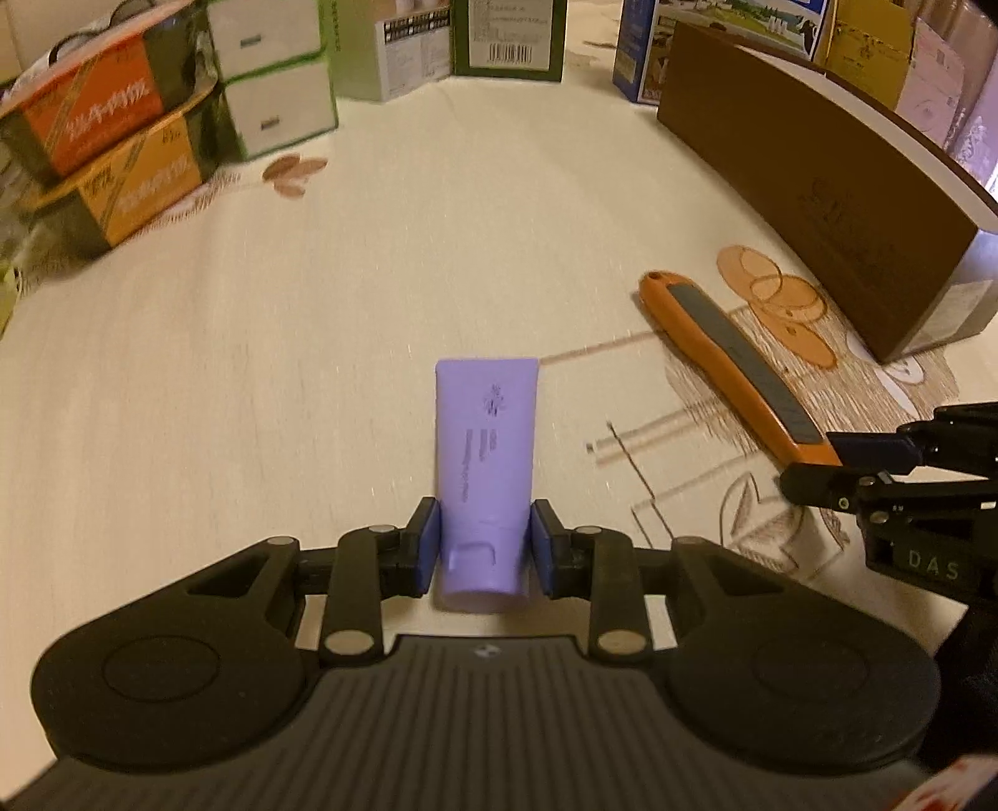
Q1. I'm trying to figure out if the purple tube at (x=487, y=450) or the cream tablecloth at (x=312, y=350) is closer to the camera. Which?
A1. The purple tube sits closer.

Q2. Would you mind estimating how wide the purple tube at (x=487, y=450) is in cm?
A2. roughly 3.2 cm

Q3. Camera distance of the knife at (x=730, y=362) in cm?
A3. About 19.4 cm.

